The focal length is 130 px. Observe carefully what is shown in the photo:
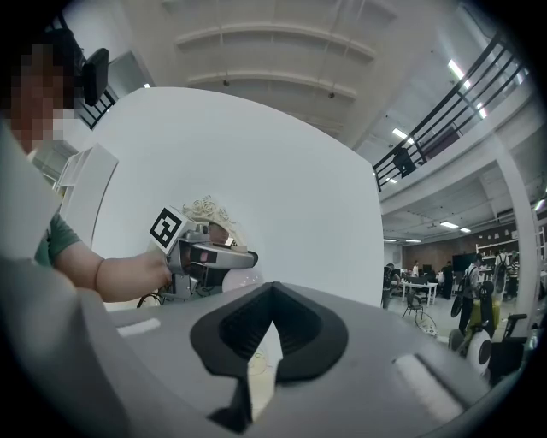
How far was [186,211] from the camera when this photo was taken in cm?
47.4

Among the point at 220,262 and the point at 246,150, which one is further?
the point at 246,150

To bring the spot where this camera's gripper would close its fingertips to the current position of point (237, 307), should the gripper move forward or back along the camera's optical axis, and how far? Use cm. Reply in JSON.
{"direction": "back", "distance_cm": 3.8}

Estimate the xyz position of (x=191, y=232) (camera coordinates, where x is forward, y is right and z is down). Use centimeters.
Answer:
(20.2, -14.2, 2.2)

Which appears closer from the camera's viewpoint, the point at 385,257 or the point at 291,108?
the point at 291,108

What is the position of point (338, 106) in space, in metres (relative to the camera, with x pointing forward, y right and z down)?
(3.079, 2.063, -3.606)

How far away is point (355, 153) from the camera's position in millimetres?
710

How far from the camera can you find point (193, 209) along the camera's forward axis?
0.477m

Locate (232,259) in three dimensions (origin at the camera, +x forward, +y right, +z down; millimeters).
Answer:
(214, -70, 69)

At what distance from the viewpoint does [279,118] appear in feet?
2.284

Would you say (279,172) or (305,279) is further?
(279,172)

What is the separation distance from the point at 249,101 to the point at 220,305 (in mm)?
1108

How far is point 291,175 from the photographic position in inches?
23.11

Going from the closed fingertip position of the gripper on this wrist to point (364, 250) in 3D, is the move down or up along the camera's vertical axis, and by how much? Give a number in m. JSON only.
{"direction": "down", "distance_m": 0.096}

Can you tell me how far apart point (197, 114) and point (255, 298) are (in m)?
1.032

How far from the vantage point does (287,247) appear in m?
0.501

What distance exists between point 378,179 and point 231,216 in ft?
11.327

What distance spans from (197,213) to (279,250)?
36.2cm

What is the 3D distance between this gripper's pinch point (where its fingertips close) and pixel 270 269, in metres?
0.389

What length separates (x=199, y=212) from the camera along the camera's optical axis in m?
0.476

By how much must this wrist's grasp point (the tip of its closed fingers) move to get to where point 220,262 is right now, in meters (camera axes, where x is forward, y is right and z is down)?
(0.102, -0.083, 0.020)

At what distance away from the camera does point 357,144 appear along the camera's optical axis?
335.5 cm

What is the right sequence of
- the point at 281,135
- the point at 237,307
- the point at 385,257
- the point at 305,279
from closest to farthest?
the point at 237,307
the point at 305,279
the point at 281,135
the point at 385,257

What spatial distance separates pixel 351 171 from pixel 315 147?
250mm

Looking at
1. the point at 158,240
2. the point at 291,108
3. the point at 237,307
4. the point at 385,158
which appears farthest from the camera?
the point at 291,108

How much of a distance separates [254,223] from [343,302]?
0.455 meters

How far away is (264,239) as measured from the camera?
49.7cm
